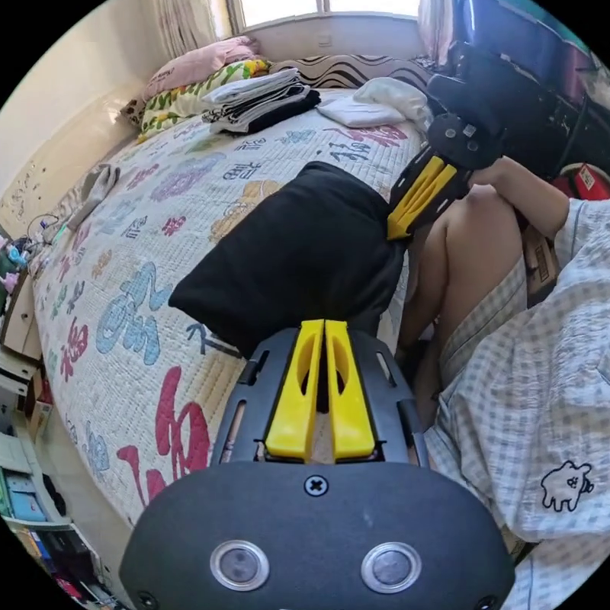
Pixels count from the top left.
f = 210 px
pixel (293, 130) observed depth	44 centimetres
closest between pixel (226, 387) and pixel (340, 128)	pixel (226, 387)
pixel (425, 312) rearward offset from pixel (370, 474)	43 centimetres
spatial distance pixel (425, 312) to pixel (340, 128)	51 centimetres
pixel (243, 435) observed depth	6 centimetres
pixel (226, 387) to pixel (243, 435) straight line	13 centimetres
